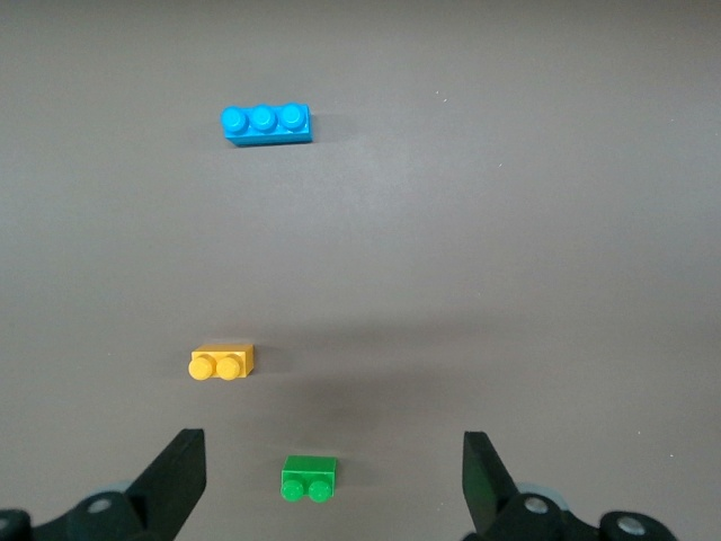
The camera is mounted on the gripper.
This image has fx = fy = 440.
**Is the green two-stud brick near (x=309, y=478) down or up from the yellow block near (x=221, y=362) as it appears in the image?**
down

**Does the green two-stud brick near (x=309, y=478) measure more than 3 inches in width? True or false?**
false

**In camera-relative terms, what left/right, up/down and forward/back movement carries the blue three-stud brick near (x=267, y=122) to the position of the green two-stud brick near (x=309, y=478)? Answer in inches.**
right: 1.5 inches, down: 15.9 inches, forward: 1.9 inches

